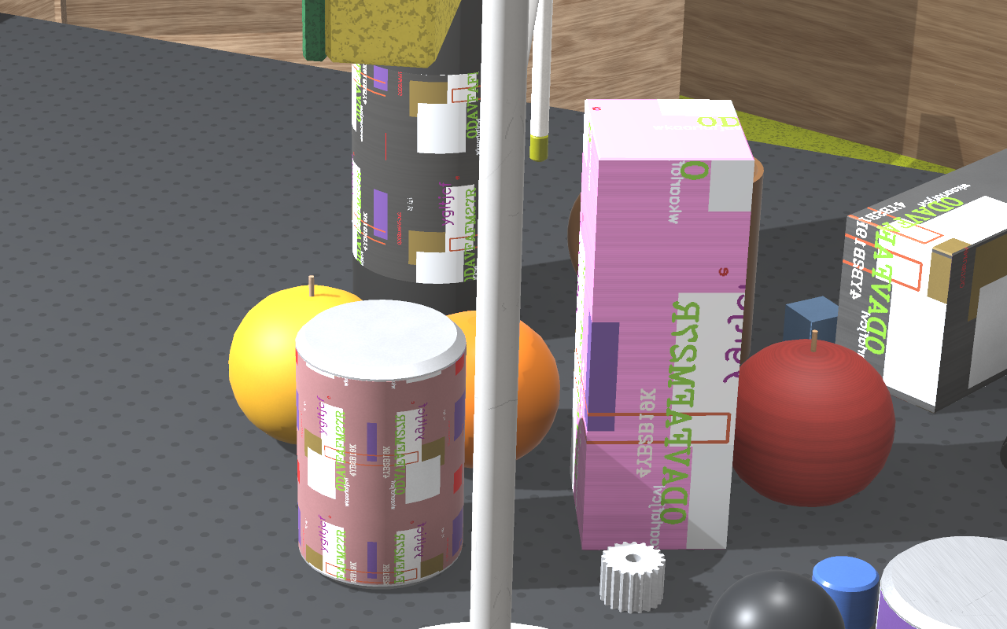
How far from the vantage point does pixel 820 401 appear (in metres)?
1.09

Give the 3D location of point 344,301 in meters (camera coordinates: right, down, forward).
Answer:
(-0.076, -0.006, 1.157)

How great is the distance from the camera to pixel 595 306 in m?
1.04

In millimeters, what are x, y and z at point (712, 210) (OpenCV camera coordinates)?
(89, -44, 1024)

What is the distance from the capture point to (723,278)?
103.9 cm

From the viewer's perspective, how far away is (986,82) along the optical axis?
3777 millimetres

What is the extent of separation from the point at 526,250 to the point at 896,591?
0.45 meters

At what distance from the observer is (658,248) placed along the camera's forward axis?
3.383 ft

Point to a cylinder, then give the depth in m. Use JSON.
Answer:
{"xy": [850, 588], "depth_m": 1.027}

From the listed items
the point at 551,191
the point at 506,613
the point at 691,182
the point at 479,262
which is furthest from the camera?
the point at 551,191

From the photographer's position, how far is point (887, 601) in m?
1.01

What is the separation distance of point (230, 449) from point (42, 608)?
0.16 metres

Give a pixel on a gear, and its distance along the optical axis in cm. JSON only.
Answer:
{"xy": [632, 577], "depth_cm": 104.1}

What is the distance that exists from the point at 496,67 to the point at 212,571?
34.1 cm

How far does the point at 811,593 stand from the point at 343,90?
29.39 inches

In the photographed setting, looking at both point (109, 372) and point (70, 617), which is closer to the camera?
point (70, 617)

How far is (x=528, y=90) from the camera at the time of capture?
298.0cm

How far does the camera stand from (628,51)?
3054 mm

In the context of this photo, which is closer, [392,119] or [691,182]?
[691,182]
